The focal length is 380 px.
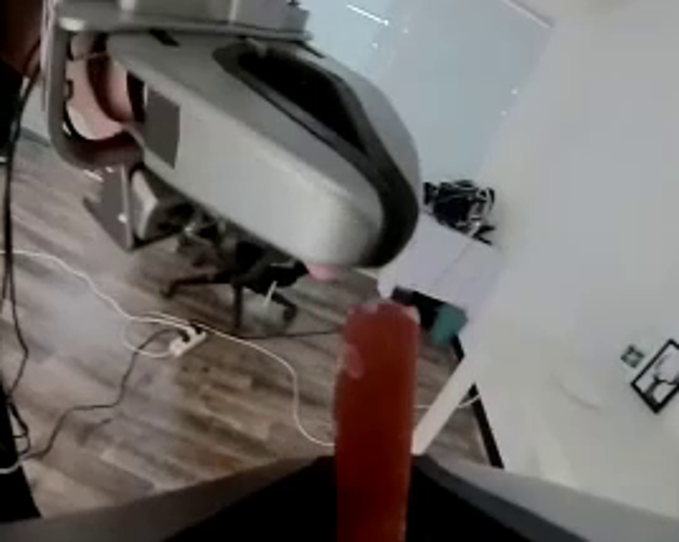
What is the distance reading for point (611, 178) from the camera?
1464 millimetres

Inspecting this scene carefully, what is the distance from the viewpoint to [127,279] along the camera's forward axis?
1724 millimetres

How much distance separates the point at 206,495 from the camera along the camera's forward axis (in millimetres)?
73

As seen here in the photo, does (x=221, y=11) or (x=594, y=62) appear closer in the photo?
(x=221, y=11)

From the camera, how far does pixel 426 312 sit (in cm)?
250.8

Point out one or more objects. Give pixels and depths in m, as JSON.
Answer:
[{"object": "strip", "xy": [378, 431], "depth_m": 0.094}]

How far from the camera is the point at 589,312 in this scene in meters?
1.352

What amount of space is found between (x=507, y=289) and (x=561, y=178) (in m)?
0.701

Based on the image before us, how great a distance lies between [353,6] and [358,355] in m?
2.746

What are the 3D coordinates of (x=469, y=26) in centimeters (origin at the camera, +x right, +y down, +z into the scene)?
(84.0, -164.3, 221.7)

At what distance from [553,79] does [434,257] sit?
4.763 ft

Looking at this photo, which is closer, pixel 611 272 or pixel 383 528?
pixel 383 528

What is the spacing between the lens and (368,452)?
93 millimetres

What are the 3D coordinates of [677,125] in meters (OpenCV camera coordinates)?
(1.319, -0.588, 1.129)

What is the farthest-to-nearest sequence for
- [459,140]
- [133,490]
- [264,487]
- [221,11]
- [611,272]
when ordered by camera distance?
[459,140] > [611,272] > [133,490] > [221,11] > [264,487]

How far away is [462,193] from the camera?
7.212 ft

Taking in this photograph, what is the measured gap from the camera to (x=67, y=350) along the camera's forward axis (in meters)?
1.241

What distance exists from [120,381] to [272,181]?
144.0cm
